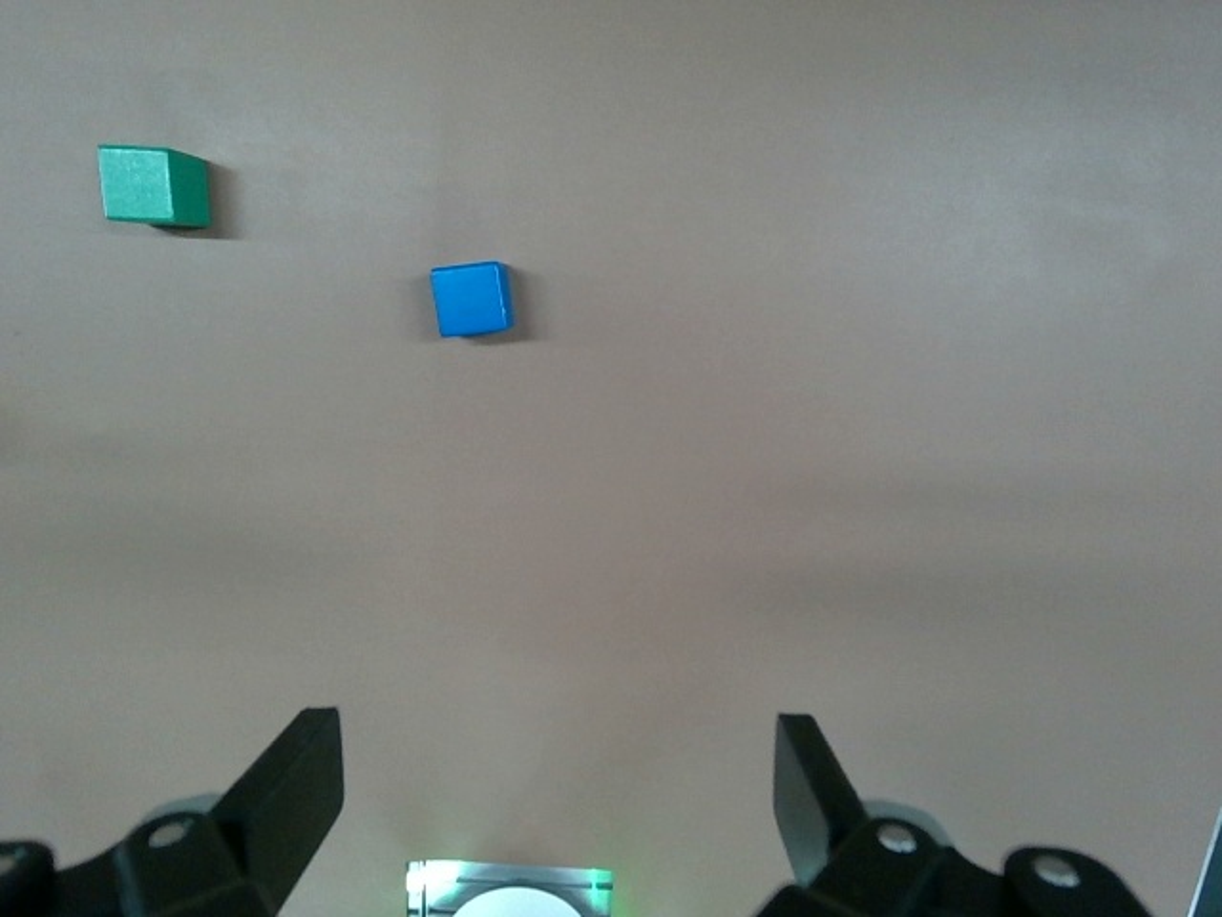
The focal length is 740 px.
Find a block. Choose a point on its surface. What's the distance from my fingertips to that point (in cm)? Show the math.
Where the fingertips would meet: pixel (567, 730), depth ≈ 16.4 cm
Block: pixel (155, 186), depth ≈ 50.6 cm
Forward = object depth - fingertip depth = 50.6 - 16.4 = 34.2 cm
Right of the fingertips ≈ -30.7 cm
Down from the fingertips ≈ -25.0 cm
Distance = √(forward² + right² + down²) = √(34.2² + (-30.7)² + (-25.0)²) = 52.3 cm
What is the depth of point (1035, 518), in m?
0.627
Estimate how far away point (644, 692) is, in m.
0.658
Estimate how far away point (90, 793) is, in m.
0.673
